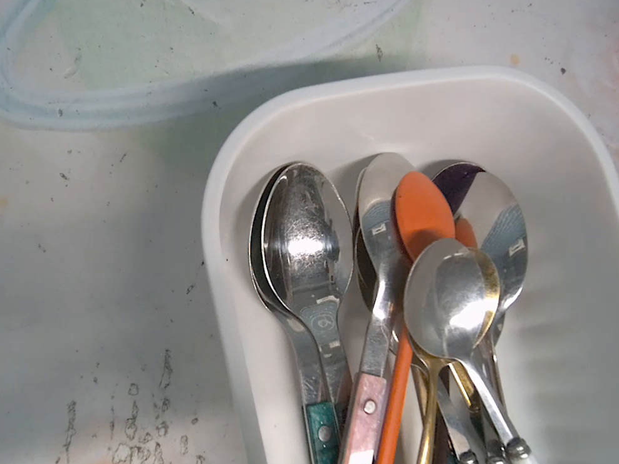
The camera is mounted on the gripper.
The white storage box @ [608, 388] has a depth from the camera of 196 millimetres.
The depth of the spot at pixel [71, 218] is 182 millimetres.
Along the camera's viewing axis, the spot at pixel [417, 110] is 197 millimetres out.
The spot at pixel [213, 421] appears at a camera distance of 177 millimetres.
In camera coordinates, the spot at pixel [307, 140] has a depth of 181 millimetres.
